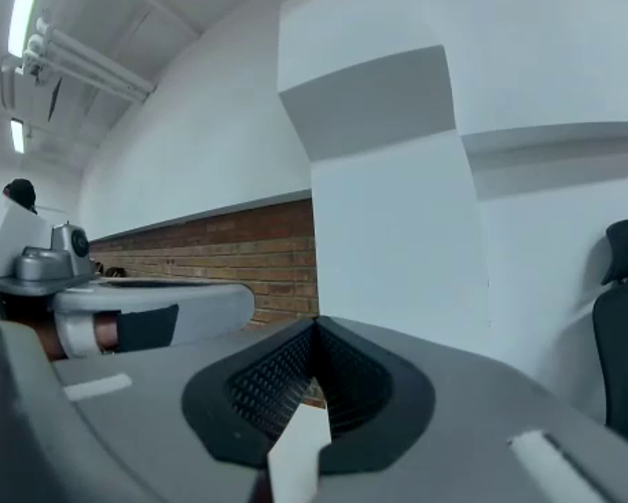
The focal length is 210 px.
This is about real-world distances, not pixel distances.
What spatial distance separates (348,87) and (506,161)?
0.535 m

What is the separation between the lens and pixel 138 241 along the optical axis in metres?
1.428

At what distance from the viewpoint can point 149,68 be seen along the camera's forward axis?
48.21 inches

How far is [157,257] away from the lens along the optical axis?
1.269 meters

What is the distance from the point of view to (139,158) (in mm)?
1211

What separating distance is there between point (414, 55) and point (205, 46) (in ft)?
5.406

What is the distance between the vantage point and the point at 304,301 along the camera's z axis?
786 millimetres

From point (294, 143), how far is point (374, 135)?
0.297 metres

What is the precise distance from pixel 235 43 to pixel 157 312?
1.507 meters

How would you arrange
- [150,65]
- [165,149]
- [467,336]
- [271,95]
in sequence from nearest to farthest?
[467,336], [271,95], [165,149], [150,65]

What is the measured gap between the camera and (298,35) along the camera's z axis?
1.275ft

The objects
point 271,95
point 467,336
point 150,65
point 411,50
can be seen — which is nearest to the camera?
point 411,50

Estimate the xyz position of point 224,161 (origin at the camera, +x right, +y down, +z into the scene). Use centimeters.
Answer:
(-38.0, -36.8, 77.2)

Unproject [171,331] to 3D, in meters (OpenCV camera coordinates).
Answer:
(-0.063, 0.038, 0.081)

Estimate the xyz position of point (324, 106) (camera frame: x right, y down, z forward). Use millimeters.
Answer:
(25, -345, 417)

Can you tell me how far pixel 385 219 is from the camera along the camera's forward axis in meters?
0.464

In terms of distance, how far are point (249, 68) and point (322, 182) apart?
80.5 centimetres

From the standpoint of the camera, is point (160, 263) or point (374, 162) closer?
point (374, 162)

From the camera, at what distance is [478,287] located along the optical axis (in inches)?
14.81

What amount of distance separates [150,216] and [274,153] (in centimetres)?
93.9

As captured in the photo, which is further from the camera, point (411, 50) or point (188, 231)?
point (188, 231)

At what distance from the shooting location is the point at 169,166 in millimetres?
973

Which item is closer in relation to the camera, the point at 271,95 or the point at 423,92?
the point at 423,92
